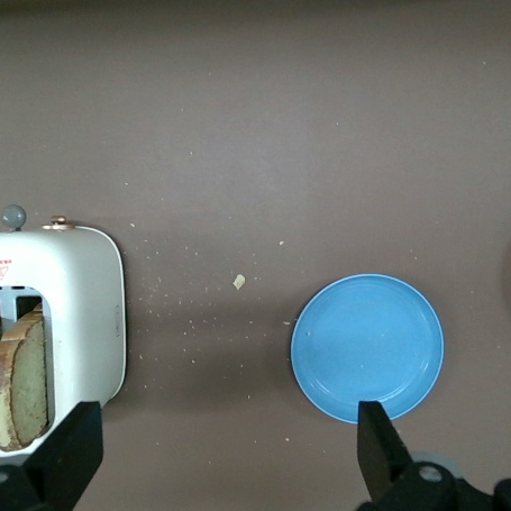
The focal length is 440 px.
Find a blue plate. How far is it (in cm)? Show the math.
Location: (368, 343)
Edge pixels: (291, 356), (442, 338)
Size in the image = √((442 − 291)² + (356 − 338)²) = 152 px
Real size ≈ 19.8 cm
Depth = focal length × real size / size in the image = 440 × 19.8 / 152 = 57.3 cm
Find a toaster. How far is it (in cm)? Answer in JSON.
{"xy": [61, 266], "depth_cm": 41.7}
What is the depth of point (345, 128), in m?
0.56
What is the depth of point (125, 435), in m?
0.58
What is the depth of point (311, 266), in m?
0.57
